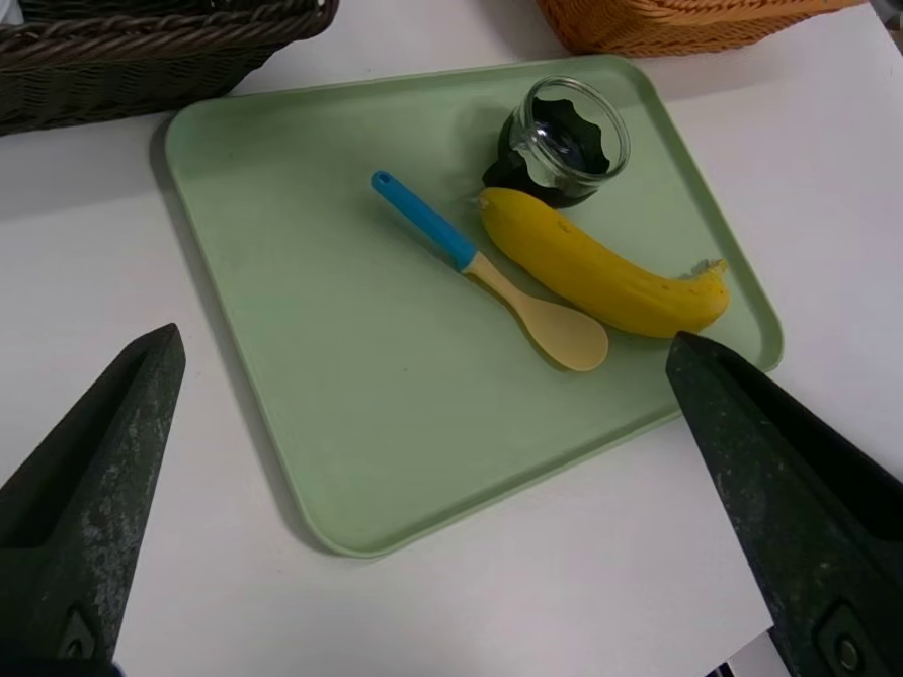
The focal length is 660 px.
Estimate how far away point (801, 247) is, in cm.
52.3
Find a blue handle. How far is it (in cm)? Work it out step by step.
Location: (389, 188)
Endpoints: (378, 172), (470, 262)
Apparent size = √((470 − 378)² + (262 − 172)²) = 129 px
Real size ≈ 7.6 cm
Distance from the camera = focal length × real size ÷ apparent size = 660 × 7.6 ÷ 129 = 38.9 cm
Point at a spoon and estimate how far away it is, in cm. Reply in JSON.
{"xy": [569, 335], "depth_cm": 40.5}
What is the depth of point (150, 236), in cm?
34.7
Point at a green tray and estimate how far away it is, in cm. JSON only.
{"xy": [425, 416], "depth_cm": 36.4}
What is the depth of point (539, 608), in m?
0.353
